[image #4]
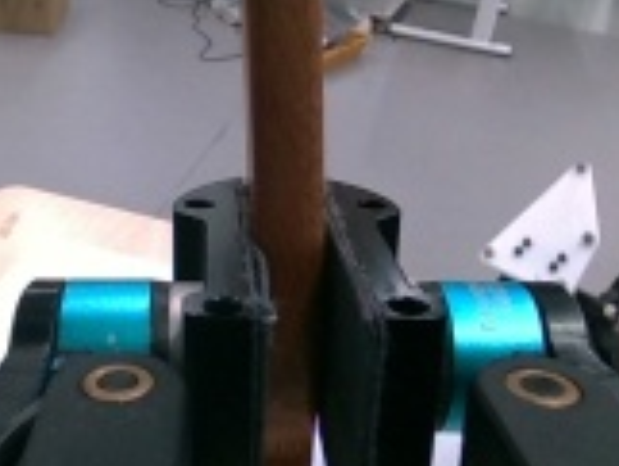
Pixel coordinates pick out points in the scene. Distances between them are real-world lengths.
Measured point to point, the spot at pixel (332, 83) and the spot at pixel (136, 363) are two hundred eighty-six centimetres apart.
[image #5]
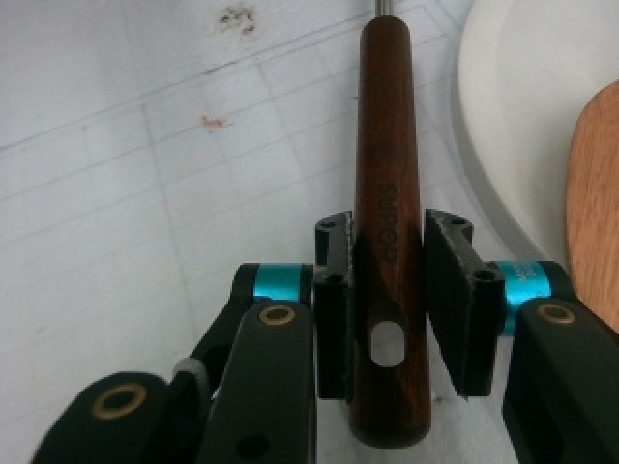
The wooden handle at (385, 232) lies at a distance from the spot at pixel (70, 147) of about thirteen centimetres.
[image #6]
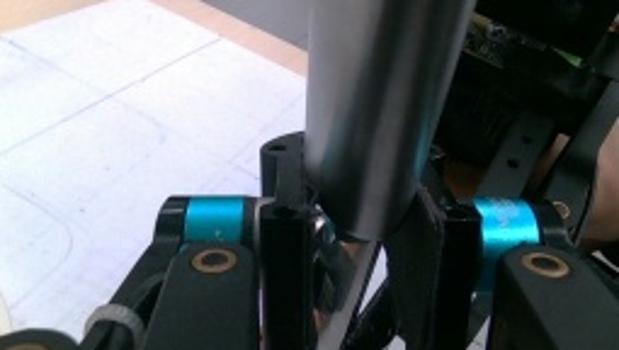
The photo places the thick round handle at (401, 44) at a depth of seven centimetres.
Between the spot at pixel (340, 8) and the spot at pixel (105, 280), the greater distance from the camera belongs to the spot at pixel (105, 280).
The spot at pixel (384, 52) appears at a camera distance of seven centimetres.
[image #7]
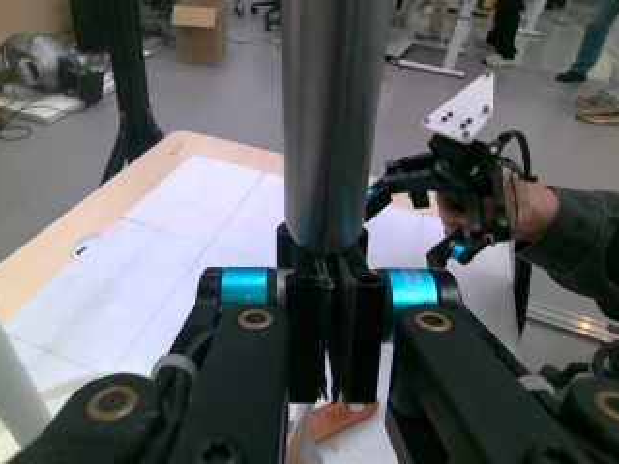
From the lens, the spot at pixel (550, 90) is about three hundred nineteen centimetres away.
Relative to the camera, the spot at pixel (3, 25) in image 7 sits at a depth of two hundred thirty-one centimetres.
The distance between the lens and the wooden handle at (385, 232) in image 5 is nine centimetres.
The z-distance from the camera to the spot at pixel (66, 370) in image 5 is thirteen centimetres.
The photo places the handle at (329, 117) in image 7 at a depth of eight centimetres.
